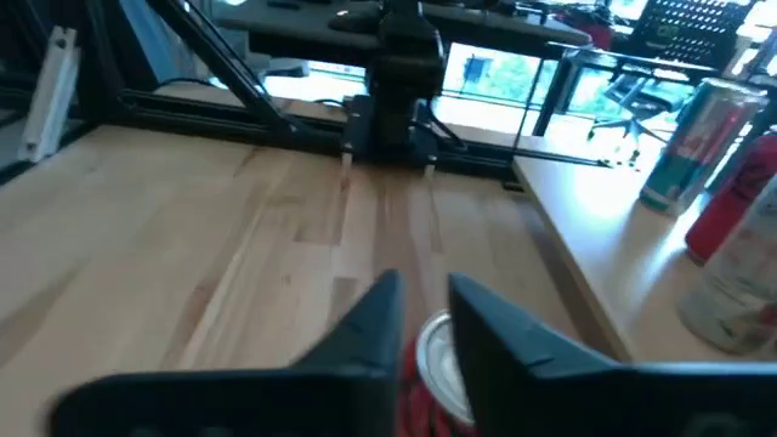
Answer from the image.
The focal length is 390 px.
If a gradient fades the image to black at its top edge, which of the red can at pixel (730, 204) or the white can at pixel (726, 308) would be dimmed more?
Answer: the red can
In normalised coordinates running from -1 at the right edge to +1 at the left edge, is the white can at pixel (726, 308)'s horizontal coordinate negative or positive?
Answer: negative
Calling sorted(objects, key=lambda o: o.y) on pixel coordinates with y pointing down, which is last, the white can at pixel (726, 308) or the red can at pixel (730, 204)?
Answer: the white can
